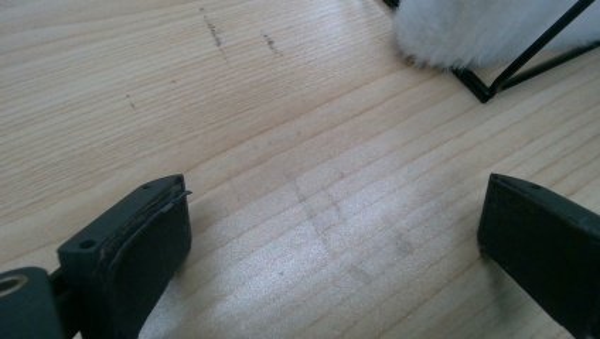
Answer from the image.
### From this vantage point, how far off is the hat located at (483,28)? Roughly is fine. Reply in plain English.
Depth: 111 mm.

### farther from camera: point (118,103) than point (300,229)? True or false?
true

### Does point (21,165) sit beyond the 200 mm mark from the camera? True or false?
false

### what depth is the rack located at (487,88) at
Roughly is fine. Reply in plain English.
Looks like 121 mm.

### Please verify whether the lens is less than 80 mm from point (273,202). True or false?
false

